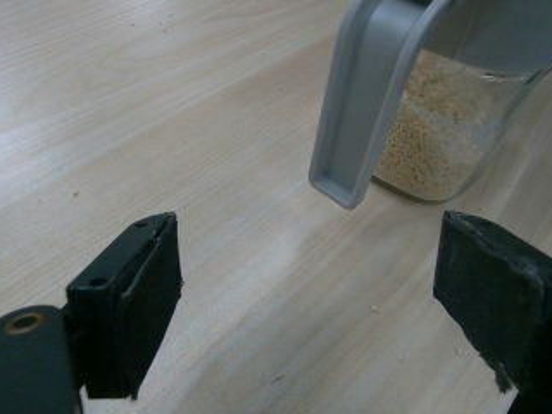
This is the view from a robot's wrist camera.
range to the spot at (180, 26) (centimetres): 26.2
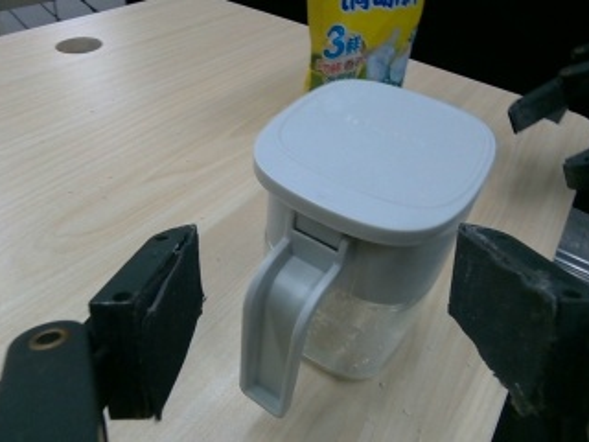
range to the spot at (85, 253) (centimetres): 24.3
